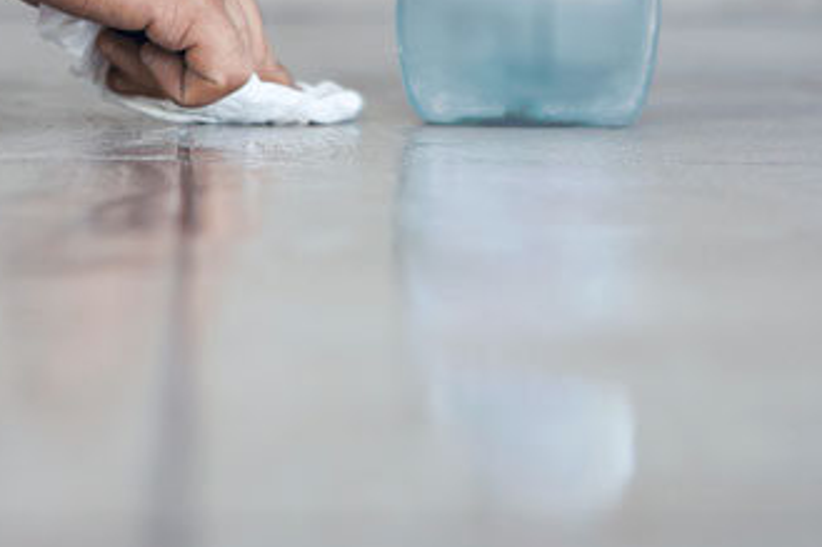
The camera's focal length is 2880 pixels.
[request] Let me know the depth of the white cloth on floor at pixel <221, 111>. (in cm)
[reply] 110.0 centimeters
